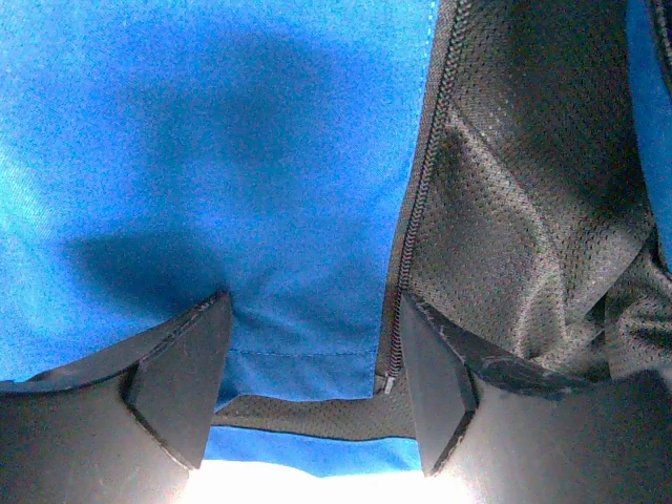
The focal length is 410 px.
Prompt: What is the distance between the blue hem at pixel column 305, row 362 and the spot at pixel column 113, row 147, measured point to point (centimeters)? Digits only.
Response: 9.6

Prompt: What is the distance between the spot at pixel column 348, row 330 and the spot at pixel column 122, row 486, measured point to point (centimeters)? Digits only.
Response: 8.5

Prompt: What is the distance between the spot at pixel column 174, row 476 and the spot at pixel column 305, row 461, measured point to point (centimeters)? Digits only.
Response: 10.3

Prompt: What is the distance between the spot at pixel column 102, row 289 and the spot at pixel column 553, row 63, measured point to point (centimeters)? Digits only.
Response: 15.1

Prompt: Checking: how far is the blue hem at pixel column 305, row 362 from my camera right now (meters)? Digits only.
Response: 0.155

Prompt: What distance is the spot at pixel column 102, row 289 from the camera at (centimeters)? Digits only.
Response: 13.2

